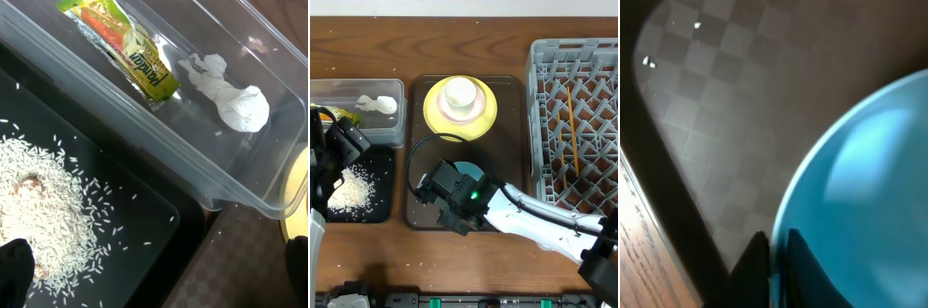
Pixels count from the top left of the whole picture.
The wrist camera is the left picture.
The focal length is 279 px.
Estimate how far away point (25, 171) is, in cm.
25.2
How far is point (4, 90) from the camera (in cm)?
25.7
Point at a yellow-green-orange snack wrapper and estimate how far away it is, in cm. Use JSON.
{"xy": [130, 55], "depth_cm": 27.9}
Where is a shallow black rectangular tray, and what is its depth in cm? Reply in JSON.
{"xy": [138, 213], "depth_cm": 28.0}
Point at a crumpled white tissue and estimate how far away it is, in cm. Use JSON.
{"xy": [233, 98], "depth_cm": 28.2}
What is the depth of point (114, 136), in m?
0.264
